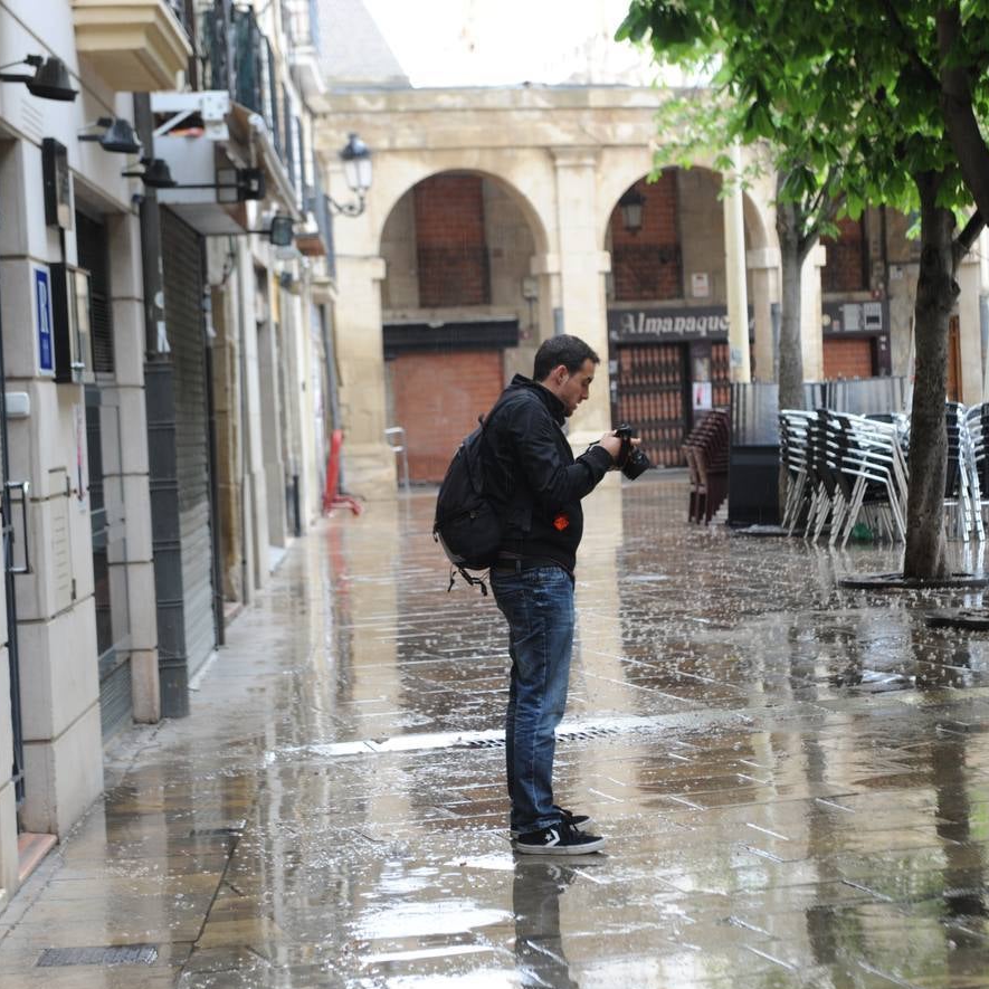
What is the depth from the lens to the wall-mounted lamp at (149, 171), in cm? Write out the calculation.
Edges: (122, 172), (177, 183)
True size across the view ≈ 26.9 cm
Size in pixels = √((177 − 122)² + (183 − 172)²) = 56 px
Focal length ≈ 2030 px
Depth = focal length × true size / size in pixels = 2030 × 26.9 / 56 = 975.1 cm
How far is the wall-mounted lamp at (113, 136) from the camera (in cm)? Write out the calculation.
Edges: (86, 133), (138, 153)
True size across the view ≈ 22.6 cm
Size in pixels = √((138 − 86)² + (153 − 133)²) = 56 px
Depth = focal length × true size / size in pixels = 2030 × 22.6 / 56 = 819.2 cm
